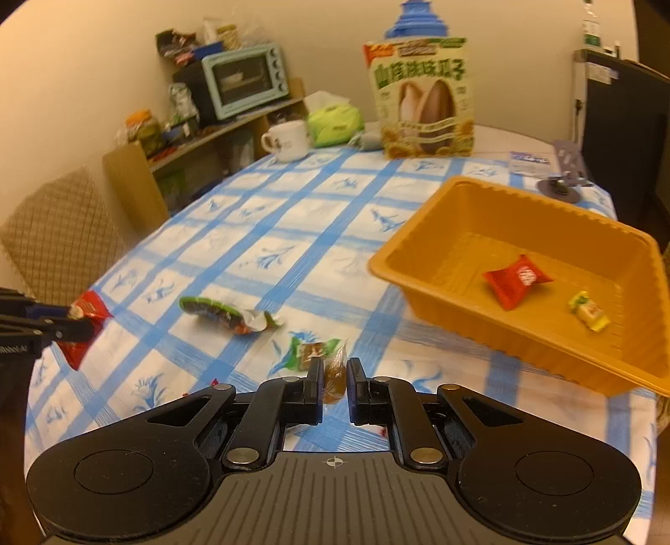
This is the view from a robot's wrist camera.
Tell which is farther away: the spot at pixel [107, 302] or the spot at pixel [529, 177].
The spot at pixel [529, 177]
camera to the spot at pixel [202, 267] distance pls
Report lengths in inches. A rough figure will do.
Approx. 16in
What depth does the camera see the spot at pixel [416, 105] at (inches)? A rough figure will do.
Approx. 20in
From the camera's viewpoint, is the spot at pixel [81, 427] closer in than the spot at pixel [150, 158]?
Yep
